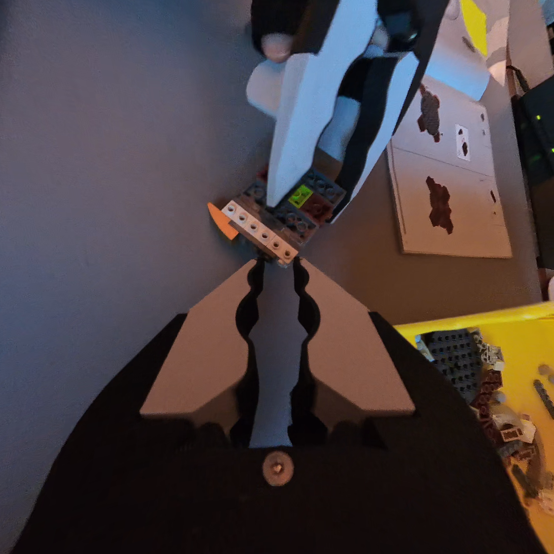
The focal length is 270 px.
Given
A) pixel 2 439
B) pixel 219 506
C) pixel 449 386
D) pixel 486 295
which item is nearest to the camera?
pixel 219 506

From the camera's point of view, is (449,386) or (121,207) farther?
(121,207)

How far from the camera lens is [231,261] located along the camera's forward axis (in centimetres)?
15.7

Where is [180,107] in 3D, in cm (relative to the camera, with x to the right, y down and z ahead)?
(-5.7, -10.1, 16.1)

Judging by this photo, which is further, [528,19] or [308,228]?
[528,19]

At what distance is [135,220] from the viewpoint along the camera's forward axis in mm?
140

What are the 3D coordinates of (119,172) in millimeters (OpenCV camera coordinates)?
(-82, -54, 141)

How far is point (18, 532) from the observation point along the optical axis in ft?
0.33

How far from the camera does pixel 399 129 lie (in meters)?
0.24

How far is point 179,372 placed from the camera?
7.3cm

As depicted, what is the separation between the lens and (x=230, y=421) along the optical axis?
72mm

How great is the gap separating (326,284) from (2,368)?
136 mm

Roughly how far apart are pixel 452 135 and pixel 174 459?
359mm

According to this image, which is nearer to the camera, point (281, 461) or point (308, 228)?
point (281, 461)

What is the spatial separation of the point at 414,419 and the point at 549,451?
1.127ft

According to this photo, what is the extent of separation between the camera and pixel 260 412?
0.487 ft

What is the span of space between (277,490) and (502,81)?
0.54 metres

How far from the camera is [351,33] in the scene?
115mm

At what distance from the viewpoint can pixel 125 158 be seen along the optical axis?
0.14 meters

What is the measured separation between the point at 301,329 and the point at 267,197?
0.08 metres

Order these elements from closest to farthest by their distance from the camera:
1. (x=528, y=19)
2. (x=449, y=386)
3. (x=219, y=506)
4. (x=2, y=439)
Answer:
(x=219, y=506) < (x=449, y=386) < (x=2, y=439) < (x=528, y=19)

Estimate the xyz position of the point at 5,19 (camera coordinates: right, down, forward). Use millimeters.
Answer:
(-129, -122, 132)

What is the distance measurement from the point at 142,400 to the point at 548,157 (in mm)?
569
